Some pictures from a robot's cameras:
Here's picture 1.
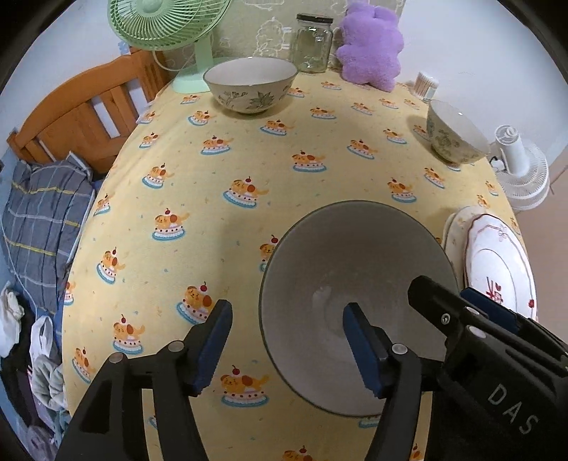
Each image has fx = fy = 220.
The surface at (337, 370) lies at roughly 11.1 centimetres from the camera.
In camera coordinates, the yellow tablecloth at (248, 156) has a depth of 23.4 centimetres.
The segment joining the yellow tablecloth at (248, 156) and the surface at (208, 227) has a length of 9.9 centimetres.
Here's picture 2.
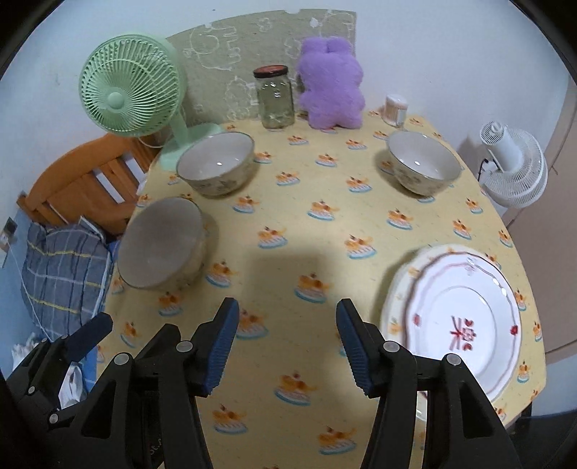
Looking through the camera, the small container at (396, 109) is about 39.1 centimetres away.
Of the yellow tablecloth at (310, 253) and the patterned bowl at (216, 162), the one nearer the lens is the yellow tablecloth.
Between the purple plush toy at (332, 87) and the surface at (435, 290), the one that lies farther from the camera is the purple plush toy at (332, 87).
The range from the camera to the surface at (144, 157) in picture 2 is 50.5 centimetres.
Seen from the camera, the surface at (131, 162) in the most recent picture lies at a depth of 53.5 centimetres.
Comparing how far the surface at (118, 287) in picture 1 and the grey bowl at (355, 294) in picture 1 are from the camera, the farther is the surface at (118, 287) in picture 1.
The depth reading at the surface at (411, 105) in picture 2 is 45.7 centimetres.
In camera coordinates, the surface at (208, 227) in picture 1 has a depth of 19.6 centimetres.
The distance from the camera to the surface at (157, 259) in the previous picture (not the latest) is 18.0 centimetres.
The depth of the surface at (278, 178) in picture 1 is 22.2 centimetres.
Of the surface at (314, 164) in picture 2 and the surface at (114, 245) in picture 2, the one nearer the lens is the surface at (314, 164) in picture 2.
